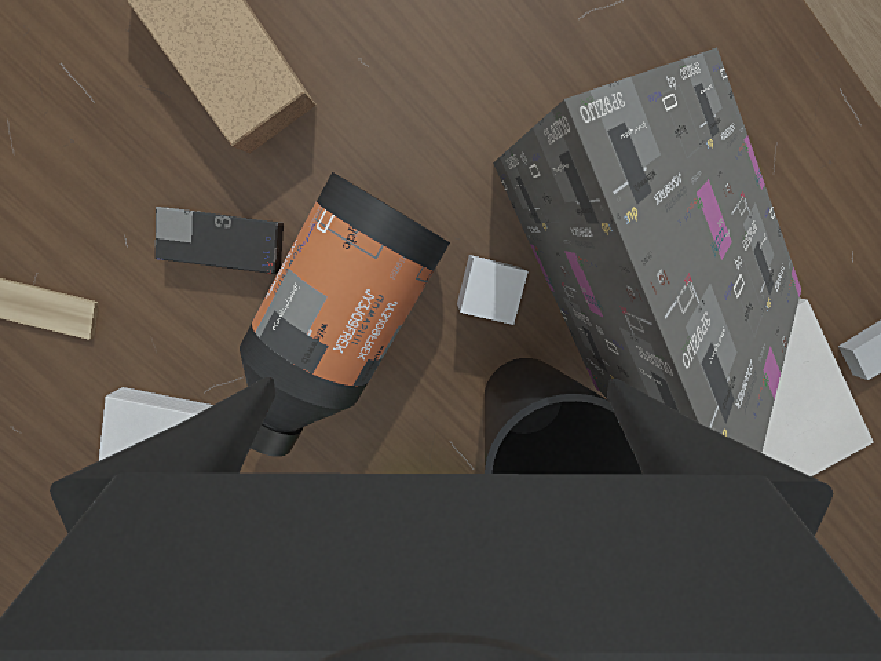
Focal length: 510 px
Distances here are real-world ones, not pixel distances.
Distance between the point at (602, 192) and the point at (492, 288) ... 12.0 centimeters
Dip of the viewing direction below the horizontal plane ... 78°
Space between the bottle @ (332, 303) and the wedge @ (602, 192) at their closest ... 3.9 centimeters
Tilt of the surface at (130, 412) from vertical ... 90°
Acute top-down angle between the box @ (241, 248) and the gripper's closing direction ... 7°
